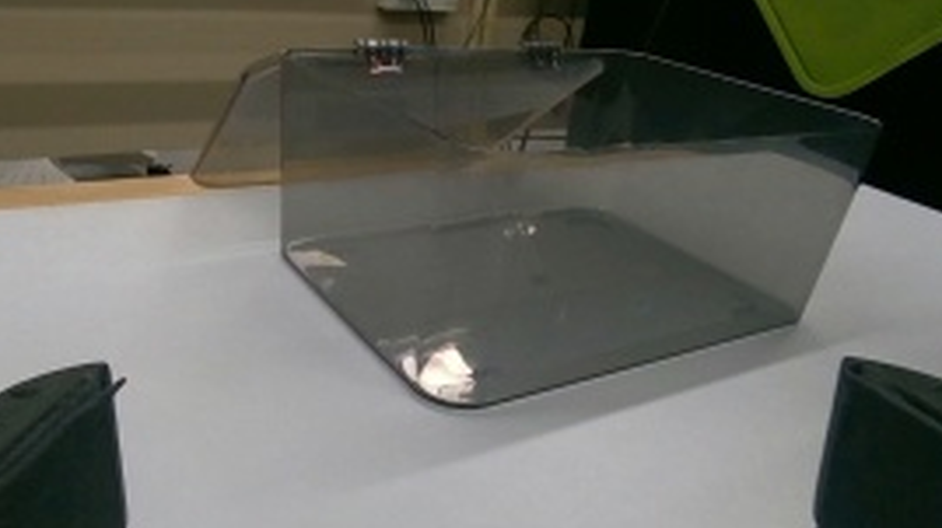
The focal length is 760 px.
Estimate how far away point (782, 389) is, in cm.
31.8
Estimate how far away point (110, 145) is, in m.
1.411
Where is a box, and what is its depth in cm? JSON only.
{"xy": [562, 211], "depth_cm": 25.6}
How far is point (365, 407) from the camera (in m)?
0.281
